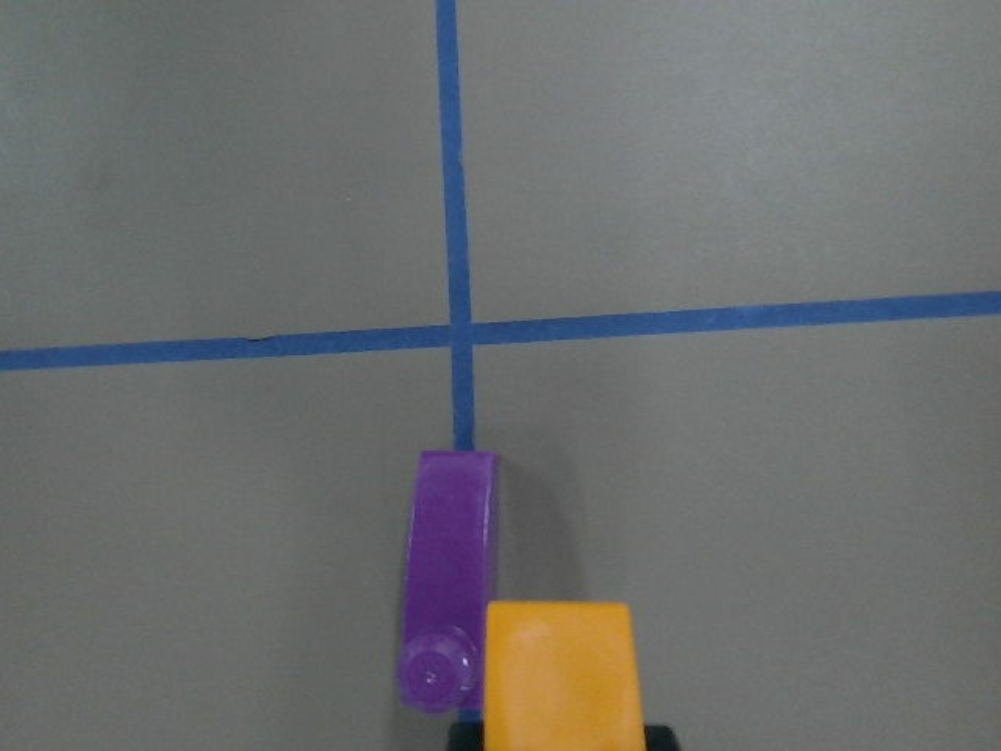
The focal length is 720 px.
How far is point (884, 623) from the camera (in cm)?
27.7
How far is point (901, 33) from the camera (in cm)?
31.2
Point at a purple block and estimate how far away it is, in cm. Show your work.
Position in the image: (454, 528)
Opposite edges: (440, 711), (461, 452)
Size in pixels = sqrt((461 - 440)^2 + (711 - 452)^2) = 260 px
Actual size: about 8.7 cm
Distance = focal length * actual size / size in pixels = 720 * 8.7 / 260 = 24.1 cm
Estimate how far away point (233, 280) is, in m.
0.32
